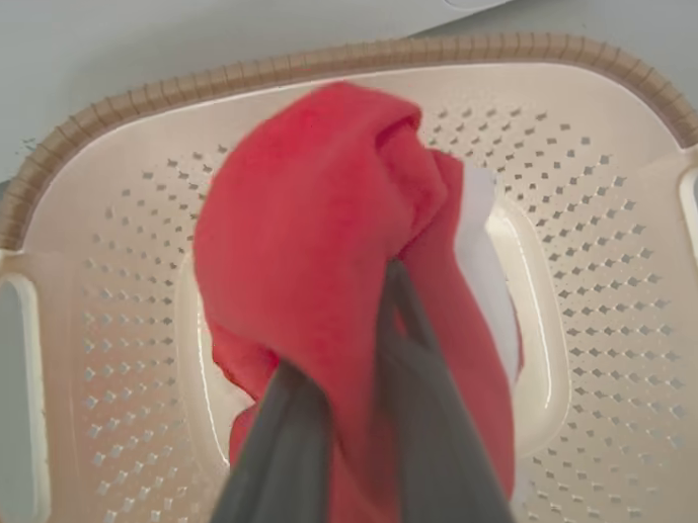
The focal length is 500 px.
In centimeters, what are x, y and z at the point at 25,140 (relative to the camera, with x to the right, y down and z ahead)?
(-19.4, -7.3, 30.1)

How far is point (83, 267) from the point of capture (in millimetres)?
225

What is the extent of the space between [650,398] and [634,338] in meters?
0.033

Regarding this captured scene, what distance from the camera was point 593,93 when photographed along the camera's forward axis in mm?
227

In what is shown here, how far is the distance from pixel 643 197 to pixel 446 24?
183 mm

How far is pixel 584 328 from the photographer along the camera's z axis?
1.034ft

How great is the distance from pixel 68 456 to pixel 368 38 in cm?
27.3

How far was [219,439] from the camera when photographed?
12.10 inches

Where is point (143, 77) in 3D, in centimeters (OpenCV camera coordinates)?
(-11.4, -10.3, 27.6)

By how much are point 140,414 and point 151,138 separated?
0.135 meters

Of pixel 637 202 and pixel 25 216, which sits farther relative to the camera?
pixel 637 202

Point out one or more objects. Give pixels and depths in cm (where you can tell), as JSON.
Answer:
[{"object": "basket", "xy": [355, 56], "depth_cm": 21.3}, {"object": "jersey", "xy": [304, 226]}]

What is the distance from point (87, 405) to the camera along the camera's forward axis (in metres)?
0.220

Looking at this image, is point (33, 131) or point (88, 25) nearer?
point (88, 25)

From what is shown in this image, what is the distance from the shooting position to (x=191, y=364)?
0.305 meters

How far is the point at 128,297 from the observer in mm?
253

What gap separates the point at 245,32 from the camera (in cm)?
26.6
